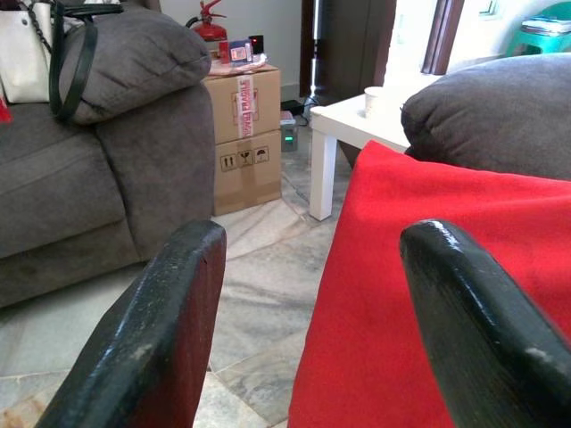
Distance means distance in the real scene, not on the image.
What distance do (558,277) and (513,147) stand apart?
0.583ft

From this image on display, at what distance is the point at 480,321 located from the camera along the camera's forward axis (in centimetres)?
6.3

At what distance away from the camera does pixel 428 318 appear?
0.086m

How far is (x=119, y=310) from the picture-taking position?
0.200 feet

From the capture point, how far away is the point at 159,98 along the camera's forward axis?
644 mm

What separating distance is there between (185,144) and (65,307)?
466 mm

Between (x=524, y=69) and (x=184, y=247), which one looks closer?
(x=184, y=247)

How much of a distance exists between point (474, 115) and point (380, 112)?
19.89 inches

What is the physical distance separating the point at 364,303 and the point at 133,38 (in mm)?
567

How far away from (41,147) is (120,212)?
0.178 meters

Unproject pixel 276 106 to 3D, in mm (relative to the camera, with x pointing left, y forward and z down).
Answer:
(33, 990, -291)

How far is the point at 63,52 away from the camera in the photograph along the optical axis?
2.119 ft

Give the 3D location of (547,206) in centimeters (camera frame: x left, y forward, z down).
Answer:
(-16.1, 22.3, -0.4)

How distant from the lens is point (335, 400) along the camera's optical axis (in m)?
0.326

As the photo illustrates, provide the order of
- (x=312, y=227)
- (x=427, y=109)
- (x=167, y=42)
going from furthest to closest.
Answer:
(x=312, y=227), (x=167, y=42), (x=427, y=109)

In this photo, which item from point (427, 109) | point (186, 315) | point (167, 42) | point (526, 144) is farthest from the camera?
point (167, 42)

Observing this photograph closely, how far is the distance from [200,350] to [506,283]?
0.061 m

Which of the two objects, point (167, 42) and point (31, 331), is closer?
point (167, 42)

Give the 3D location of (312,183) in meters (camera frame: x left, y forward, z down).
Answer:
(-0.068, 1.002, -0.081)

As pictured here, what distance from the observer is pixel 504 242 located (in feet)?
0.758

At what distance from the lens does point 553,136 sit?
332mm

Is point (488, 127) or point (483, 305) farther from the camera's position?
point (488, 127)

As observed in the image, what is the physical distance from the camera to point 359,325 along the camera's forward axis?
0.307 metres
